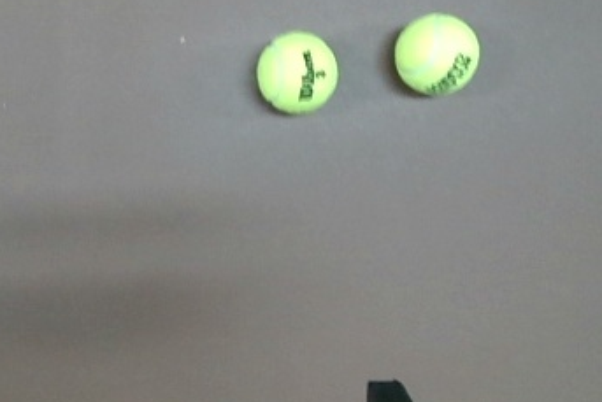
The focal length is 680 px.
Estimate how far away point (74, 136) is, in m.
0.62
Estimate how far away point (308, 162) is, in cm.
61.6
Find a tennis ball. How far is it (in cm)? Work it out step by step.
Location: (297, 71)
Endpoints: (297, 32), (297, 113)
Size in the image = 113 - 32 = 81 px
True size: about 6.7 cm
Distance = focal length * true size / size in the image = 680 * 6.7 / 81 = 56.2 cm
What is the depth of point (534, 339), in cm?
61.4
